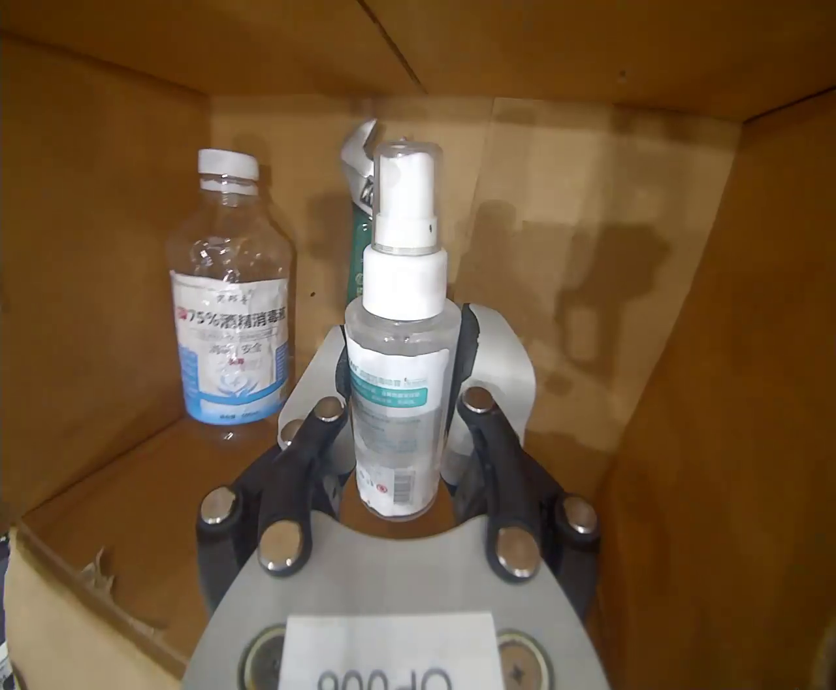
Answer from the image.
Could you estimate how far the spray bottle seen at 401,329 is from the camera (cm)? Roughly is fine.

10 cm.

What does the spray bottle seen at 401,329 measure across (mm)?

37 mm.

